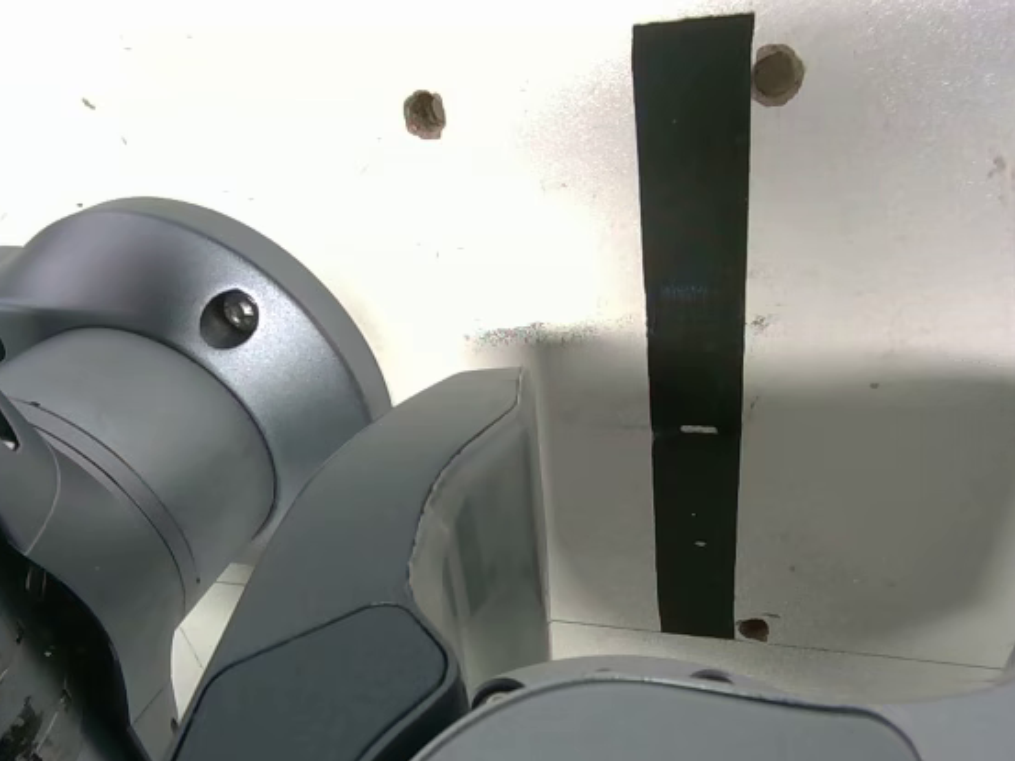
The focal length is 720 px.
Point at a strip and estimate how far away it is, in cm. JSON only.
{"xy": [691, 65], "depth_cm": 12.2}
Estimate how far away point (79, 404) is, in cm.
13.5
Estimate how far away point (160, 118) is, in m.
0.152
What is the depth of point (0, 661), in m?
0.107
